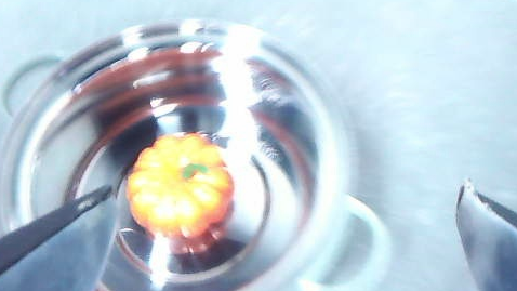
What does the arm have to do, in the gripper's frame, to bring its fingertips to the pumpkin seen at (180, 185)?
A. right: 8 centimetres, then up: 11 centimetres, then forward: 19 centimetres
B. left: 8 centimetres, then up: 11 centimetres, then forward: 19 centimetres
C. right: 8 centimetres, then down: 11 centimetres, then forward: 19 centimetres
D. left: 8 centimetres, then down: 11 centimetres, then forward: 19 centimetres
D
